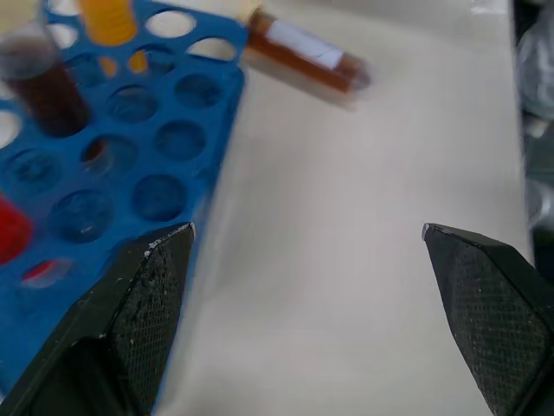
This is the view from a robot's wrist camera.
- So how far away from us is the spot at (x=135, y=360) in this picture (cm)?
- 6.4 centimetres
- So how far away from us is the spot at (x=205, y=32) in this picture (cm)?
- 22.4 centimetres
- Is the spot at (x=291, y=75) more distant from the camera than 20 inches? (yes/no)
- No
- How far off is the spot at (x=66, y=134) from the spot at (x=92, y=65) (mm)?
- 56 millimetres
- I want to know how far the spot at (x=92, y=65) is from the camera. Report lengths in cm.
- 20.8 centimetres
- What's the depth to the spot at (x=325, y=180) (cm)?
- 24.2 centimetres
